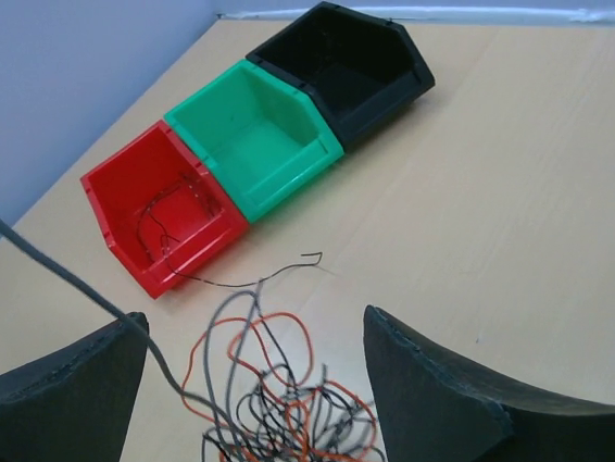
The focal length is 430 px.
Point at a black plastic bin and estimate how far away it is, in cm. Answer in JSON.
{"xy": [358, 64], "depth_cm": 52.0}
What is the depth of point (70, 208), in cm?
62.3
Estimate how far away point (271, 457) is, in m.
0.318
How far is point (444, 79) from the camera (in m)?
0.471
